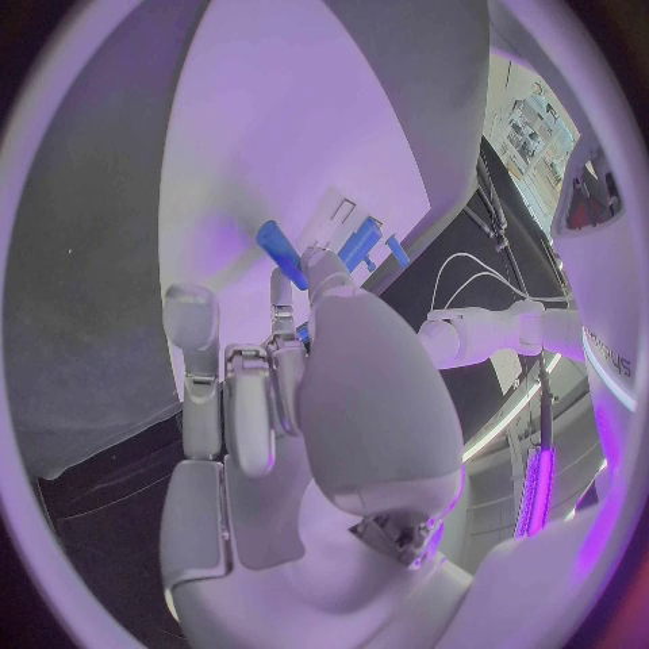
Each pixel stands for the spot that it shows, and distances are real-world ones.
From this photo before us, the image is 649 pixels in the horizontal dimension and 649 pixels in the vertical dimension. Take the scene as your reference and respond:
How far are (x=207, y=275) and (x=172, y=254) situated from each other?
0.101 ft

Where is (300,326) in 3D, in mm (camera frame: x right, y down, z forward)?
(-32, 5, 345)

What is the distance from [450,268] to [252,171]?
0.79 m

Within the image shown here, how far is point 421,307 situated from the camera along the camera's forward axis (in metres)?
0.71

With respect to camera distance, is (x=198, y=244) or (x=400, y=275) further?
(x=400, y=275)

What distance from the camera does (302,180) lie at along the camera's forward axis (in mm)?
101

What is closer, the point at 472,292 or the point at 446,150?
the point at 446,150

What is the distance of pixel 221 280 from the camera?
0.410 feet

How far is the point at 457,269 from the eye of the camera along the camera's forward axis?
593 millimetres

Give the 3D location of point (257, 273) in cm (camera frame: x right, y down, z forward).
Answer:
(-5.1, -3.4, 14.7)

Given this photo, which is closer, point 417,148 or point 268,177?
point 268,177

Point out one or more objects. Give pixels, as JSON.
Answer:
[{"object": "small blue peg", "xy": [280, 253]}]

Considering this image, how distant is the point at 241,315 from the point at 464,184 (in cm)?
50.5

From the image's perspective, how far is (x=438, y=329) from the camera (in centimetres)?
33.0

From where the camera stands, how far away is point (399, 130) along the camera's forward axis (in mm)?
104

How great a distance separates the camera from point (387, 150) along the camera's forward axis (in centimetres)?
11.7

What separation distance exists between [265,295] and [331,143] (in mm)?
126

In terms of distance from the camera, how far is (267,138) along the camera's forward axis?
0.226ft
